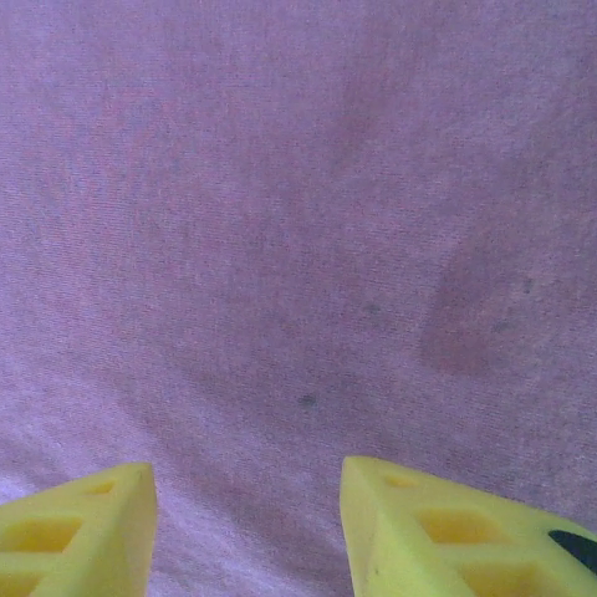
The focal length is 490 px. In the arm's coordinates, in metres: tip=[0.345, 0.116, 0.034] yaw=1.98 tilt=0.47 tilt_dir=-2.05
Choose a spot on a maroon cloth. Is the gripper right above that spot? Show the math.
Maroon cloth: at (239, 248)
Where the gripper would land: (272, 447)
Error right in the image ≈ -0.007 m
Error up in the image ≈ 0.045 m
Image right, in the arm's axes = (cos(yaw), sin(yaw)) = (cos(1.98), sin(1.98)) = (-0.398, 0.917)
Image up, in the arm's axes = (-sin(yaw), cos(yaw)) = (-0.917, -0.398)
Move = error right × image right + error up × image up = -0.007 × (-0.398, 0.917) + 0.045 × (-0.917, -0.398) = (-0.038, -0.024) m
New position = tip + move = (0.345, 0.116) + (-0.038, -0.024) = (0.307, 0.092) m
Length of the move = √((-0.038)² + (-0.024)²) = 0.045 m
Lined up (within 0.02 m)? 0.045 ≥ 0.02, so no
